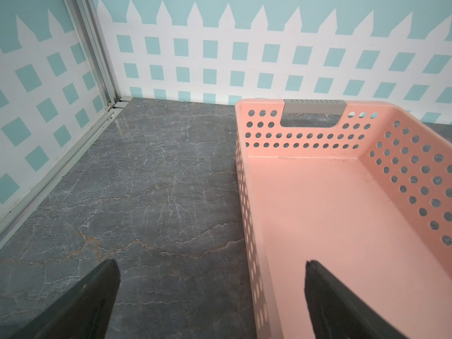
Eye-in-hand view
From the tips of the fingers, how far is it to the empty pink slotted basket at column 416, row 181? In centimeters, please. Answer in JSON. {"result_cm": 26.9}
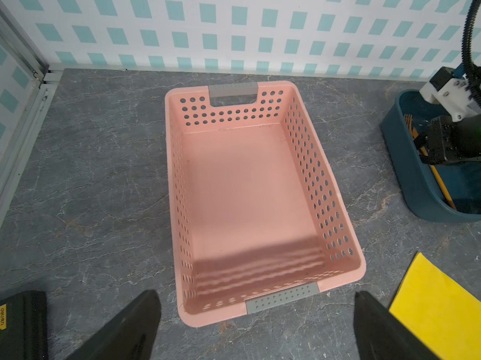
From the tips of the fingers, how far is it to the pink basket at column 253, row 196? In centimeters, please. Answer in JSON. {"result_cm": 25.9}
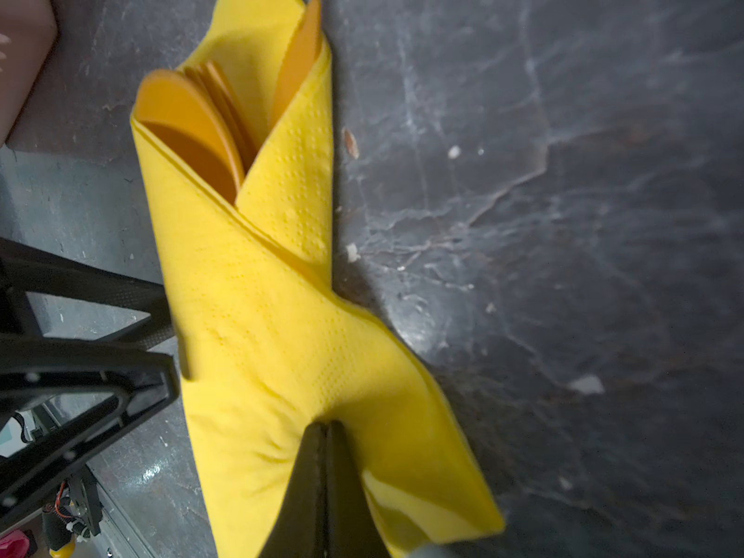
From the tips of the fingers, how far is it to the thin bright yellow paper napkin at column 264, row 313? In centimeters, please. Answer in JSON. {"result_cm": 4.3}
